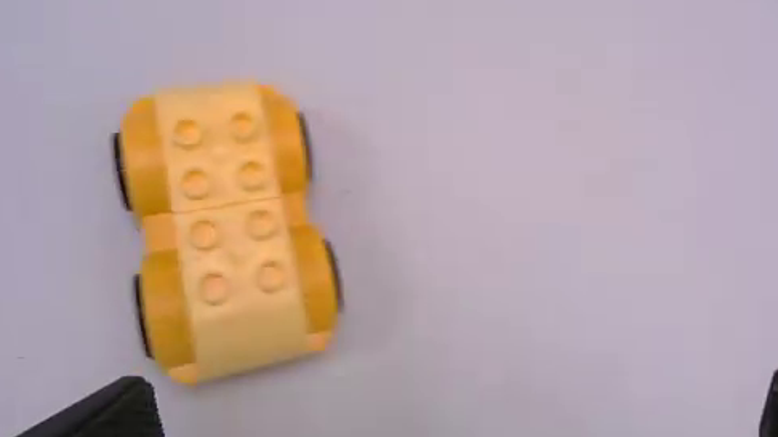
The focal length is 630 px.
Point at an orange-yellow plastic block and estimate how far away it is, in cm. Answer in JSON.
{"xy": [237, 284], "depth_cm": 18.2}
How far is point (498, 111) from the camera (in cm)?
27.7
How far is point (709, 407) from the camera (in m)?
0.26
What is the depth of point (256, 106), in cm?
20.0
